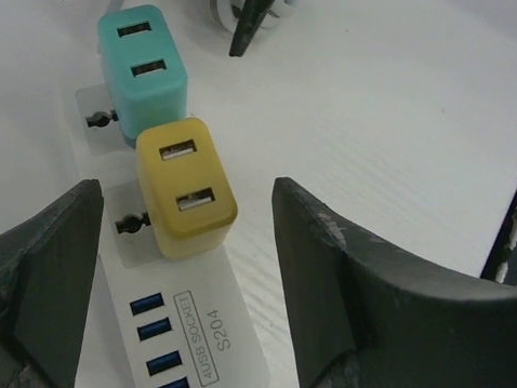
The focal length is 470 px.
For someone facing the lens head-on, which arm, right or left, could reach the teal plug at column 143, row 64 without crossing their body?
Right

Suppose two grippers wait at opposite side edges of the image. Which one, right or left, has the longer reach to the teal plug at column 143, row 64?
Right

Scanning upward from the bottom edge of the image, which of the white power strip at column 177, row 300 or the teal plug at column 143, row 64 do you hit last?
The teal plug

